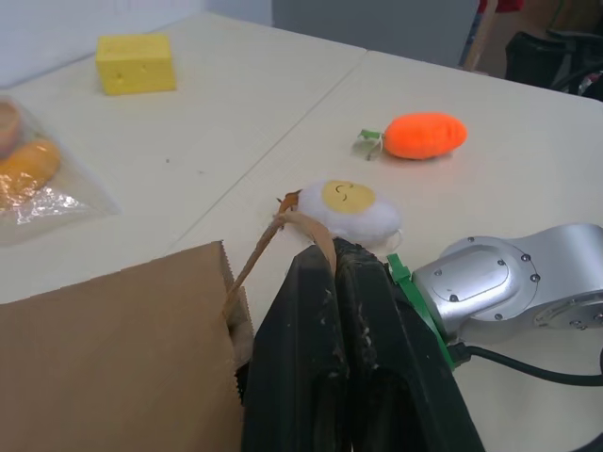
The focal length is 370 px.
1. Out of pixel column 130, row 68 and pixel column 437, row 270, which one is the farther away?
pixel column 130, row 68
2. Quick check: how far is pixel column 447, row 318 from pixel column 437, row 270 (m)? A rough figure will do.
0.03
3. Of pixel column 374, row 297 and pixel column 420, row 152, is the latter farther from the camera?
Yes
4. From where this photo was taken, how far away is pixel column 447, row 318 (m)? A rough figure will do.
0.21
